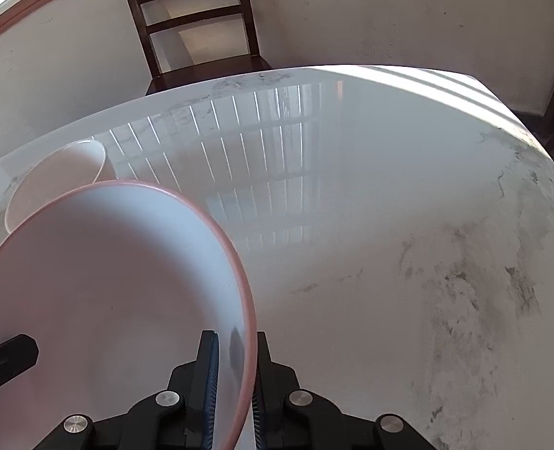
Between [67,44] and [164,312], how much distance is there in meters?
1.025

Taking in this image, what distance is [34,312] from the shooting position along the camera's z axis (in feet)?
0.403

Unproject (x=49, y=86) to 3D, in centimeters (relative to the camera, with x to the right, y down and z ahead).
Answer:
(-75.3, -52.6, 74.3)

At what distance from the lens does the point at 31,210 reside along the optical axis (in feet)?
0.714

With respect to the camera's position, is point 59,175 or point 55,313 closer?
point 55,313

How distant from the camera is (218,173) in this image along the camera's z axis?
0.910ft

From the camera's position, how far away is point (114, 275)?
0.142 m

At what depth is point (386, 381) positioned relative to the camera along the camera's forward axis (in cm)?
16.0

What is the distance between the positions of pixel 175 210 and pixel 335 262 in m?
0.130

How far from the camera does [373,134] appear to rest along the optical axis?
0.303 m

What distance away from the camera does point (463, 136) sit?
0.306 m

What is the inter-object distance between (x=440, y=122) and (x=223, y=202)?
0.929 ft

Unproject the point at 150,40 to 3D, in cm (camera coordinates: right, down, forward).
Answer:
(-36.0, -59.6, 75.2)

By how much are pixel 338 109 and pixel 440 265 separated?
215mm

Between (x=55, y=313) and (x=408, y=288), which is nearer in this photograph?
(x=55, y=313)

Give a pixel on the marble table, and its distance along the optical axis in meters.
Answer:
(404, 249), 0.216 meters

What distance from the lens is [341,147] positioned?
0.290 meters

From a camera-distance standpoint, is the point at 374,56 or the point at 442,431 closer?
the point at 442,431
